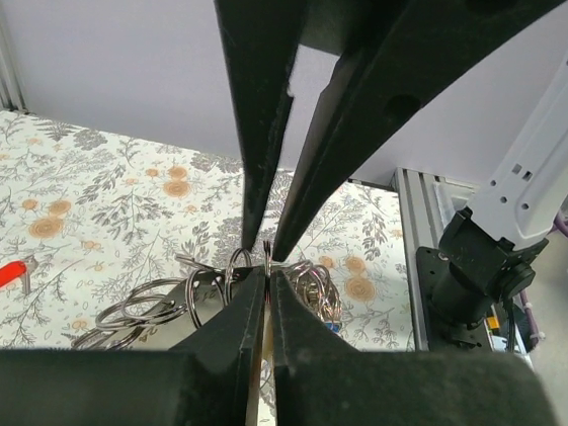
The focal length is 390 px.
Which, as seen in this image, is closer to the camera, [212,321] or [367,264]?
[212,321]

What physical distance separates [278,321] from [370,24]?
71mm

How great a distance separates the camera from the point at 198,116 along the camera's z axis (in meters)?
0.724

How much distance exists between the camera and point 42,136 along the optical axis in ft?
2.124

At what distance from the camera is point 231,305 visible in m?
0.105

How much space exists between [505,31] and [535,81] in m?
0.657

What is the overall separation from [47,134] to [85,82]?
126mm

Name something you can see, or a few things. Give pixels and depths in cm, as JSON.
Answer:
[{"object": "loose red key", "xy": [2, 276], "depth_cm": 42.2}]

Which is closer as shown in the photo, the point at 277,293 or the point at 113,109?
the point at 277,293

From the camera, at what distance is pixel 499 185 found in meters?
0.357

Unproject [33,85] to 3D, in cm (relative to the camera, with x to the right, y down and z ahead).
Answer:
(-47.0, -23.9, 73.0)

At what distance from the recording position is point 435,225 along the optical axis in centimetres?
61.7

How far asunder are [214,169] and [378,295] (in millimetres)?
330

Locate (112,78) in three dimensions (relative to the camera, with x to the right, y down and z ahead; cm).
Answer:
(-30.5, -24.0, 70.0)

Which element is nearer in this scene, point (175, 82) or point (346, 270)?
point (346, 270)

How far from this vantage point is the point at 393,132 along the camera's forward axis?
0.100 meters

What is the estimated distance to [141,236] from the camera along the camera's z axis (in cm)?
50.6

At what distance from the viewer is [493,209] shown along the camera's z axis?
0.365 metres
